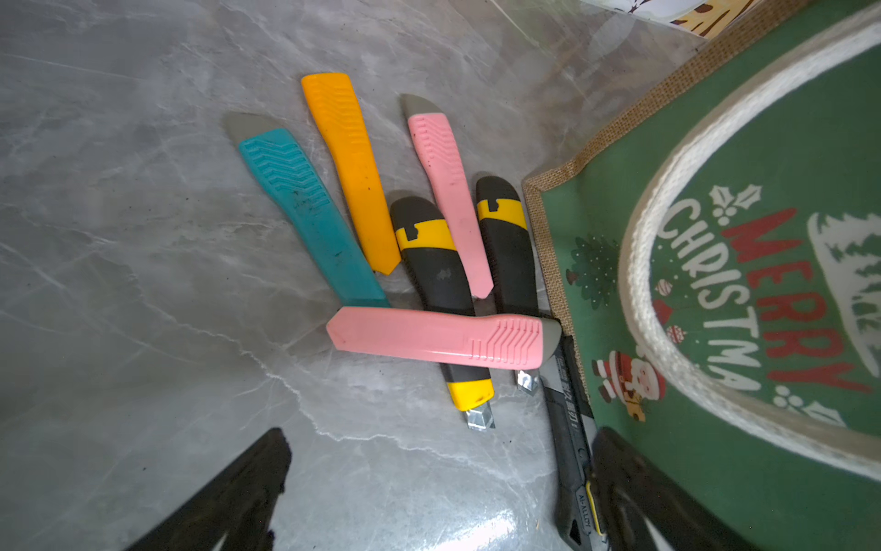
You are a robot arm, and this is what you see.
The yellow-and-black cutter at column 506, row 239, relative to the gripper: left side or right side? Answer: right
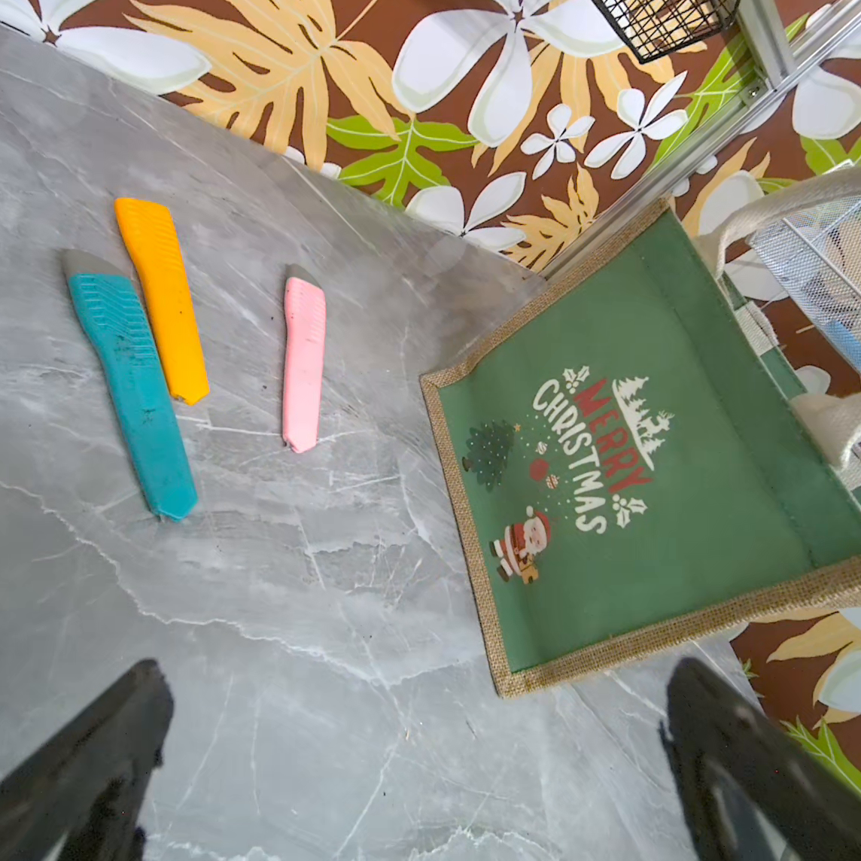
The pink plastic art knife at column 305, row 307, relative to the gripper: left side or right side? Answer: left
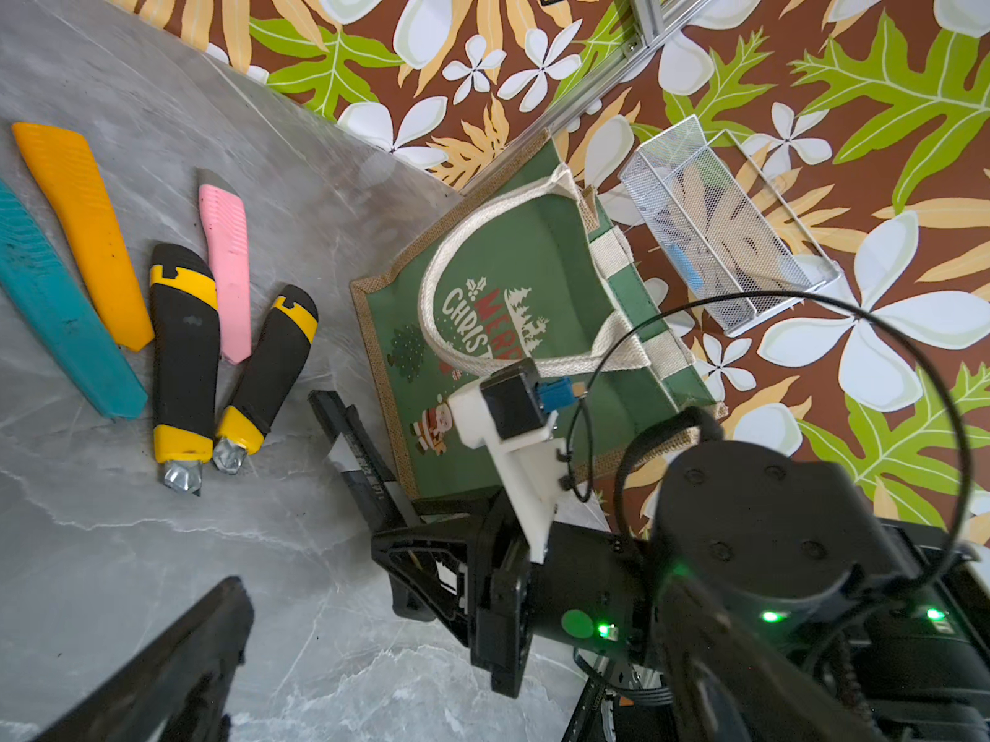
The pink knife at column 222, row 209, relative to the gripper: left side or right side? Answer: left
